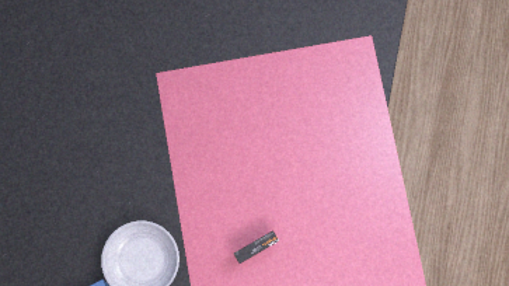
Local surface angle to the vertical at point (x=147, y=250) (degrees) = 90
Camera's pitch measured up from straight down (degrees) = 11
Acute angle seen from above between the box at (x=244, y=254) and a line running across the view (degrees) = 30
